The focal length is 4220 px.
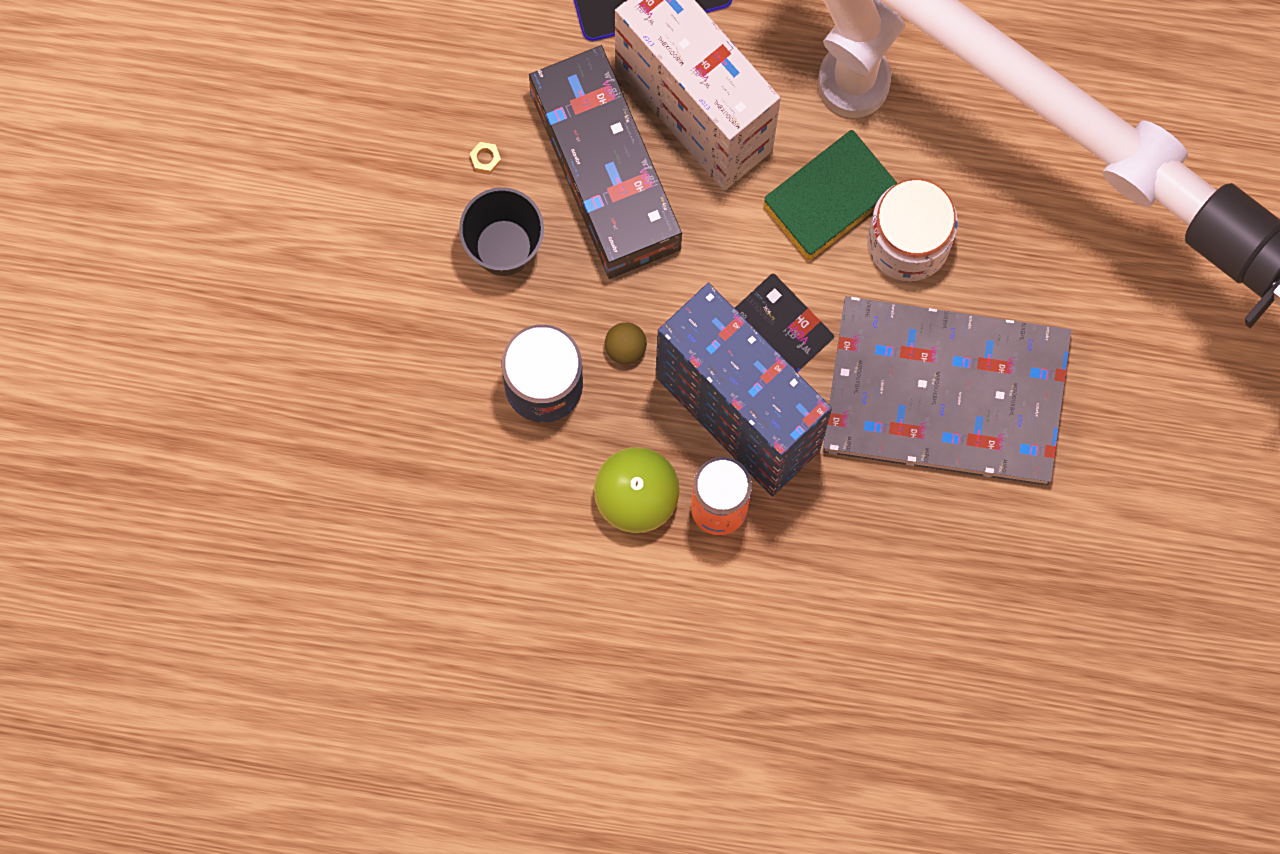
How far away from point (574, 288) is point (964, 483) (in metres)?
0.412

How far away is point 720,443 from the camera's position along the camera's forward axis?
3.973 metres

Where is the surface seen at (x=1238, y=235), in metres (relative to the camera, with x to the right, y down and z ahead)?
(0.519, -0.166, 3.662)

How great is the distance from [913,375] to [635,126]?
35.0 cm

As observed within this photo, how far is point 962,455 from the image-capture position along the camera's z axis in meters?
3.952

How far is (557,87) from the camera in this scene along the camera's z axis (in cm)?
396.0

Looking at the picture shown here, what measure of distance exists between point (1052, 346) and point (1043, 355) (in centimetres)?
1.2

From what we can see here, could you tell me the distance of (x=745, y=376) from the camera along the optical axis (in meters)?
3.756

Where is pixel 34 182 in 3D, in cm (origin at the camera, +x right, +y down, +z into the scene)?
(-57.6, -23.3, 401.8)

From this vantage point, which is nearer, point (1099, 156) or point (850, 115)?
point (1099, 156)

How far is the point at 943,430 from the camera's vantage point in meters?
3.956

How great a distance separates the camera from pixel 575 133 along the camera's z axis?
3.953m

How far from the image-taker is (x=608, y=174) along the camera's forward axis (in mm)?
3946

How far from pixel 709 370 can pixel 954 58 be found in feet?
1.578

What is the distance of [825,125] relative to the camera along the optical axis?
403.2cm

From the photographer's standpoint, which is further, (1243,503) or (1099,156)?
(1243,503)
